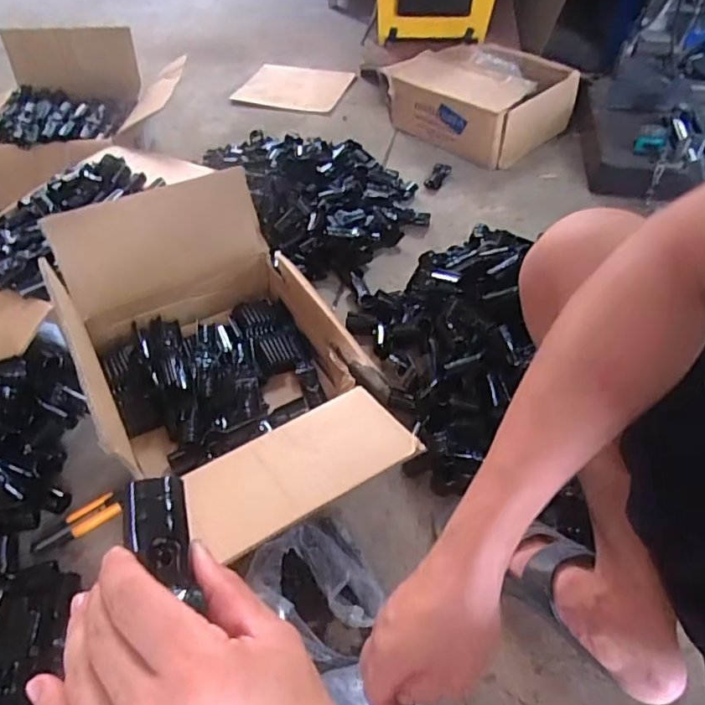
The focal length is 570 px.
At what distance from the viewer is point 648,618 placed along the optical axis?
578 millimetres

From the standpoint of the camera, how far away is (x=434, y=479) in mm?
795

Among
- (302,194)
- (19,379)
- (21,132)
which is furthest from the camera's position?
(21,132)

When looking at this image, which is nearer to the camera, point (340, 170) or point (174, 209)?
point (174, 209)

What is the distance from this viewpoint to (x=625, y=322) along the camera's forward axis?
37.5cm

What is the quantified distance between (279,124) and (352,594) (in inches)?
51.50

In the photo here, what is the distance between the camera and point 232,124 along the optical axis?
5.131 feet

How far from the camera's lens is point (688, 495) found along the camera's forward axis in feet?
1.50

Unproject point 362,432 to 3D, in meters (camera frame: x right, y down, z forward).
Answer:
(0.009, 0.097, 0.696)

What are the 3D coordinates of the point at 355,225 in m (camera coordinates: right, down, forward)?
(0.000, -0.249, 1.112)

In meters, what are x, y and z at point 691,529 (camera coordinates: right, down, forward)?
(0.254, 0.134, 0.453)

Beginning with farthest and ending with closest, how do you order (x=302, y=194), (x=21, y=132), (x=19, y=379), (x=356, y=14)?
1. (x=356, y=14)
2. (x=21, y=132)
3. (x=302, y=194)
4. (x=19, y=379)

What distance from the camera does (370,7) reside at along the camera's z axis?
221.8 centimetres

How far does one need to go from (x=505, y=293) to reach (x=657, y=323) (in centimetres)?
47.6

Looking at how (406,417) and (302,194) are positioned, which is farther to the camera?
(302,194)

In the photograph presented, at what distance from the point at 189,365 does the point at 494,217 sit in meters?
0.72

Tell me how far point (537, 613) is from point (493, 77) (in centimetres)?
114.3

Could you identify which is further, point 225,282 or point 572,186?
point 572,186

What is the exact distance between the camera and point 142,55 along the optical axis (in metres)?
2.00

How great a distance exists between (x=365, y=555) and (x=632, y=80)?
1.33 m

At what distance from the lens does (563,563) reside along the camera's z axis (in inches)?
26.21

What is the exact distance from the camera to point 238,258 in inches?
34.91

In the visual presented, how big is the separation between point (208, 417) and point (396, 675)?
0.49 metres
